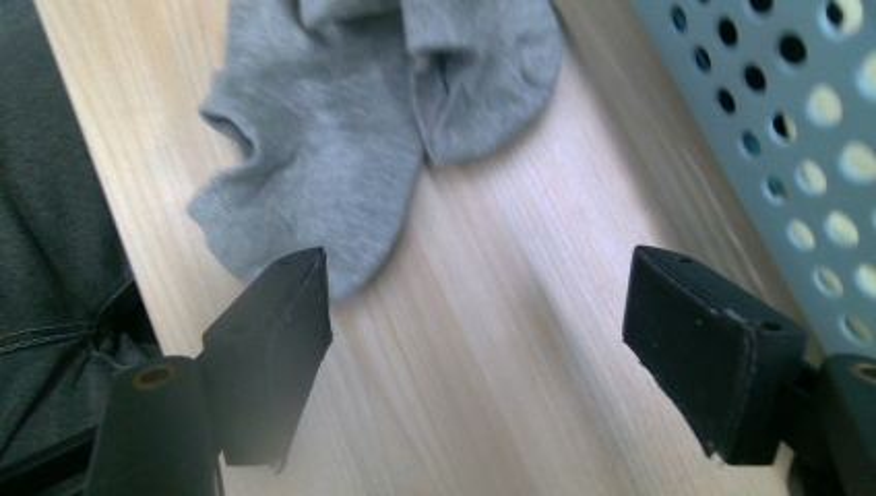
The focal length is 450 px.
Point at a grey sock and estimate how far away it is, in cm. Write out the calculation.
Pixel: (308, 100)
Edge pixels: (228, 135), (420, 162)
Span in pixels = √((420 − 228)² + (162 − 135)²) = 194 px
Physical span ≈ 7.6 cm
Distance from the camera = focal length × physical span ÷ span in pixels = 450 × 7.6 ÷ 194 = 17.6 cm
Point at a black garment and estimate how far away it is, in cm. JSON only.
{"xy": [75, 325], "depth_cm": 31.1}
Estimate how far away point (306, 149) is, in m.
0.17
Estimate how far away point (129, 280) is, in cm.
33.2
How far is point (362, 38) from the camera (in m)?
0.17
